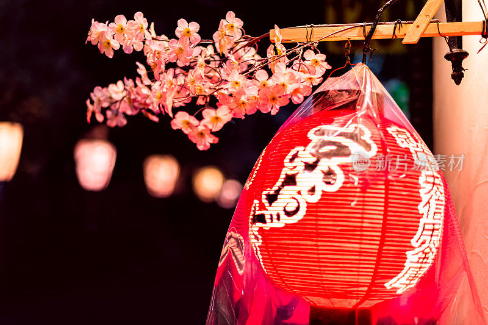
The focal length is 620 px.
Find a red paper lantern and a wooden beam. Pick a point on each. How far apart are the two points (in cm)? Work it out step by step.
Red paper lantern: at (346, 209), depth ≈ 110.1 cm
Wooden beam: at (379, 32), depth ≈ 132.3 cm
Gap across the image ≈ 38.0 cm
Depth gap = 132.3 - 110.1 = 22.2 cm
Total distance = √(gap across the image² + depth gap²) = √(38.0² + 22.2²) = 44.0 cm
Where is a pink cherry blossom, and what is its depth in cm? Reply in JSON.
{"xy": [200, 75], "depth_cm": 142.2}
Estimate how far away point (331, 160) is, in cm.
112.5
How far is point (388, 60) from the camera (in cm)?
201.5
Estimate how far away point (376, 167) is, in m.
1.11
